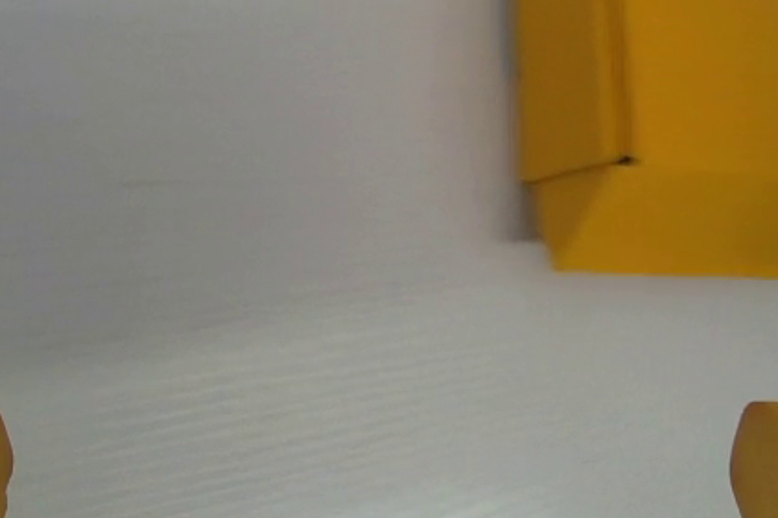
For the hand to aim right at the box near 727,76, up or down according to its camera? up
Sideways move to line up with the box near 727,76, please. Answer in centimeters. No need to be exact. 10 right
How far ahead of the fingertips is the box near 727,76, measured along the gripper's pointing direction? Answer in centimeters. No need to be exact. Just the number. 11
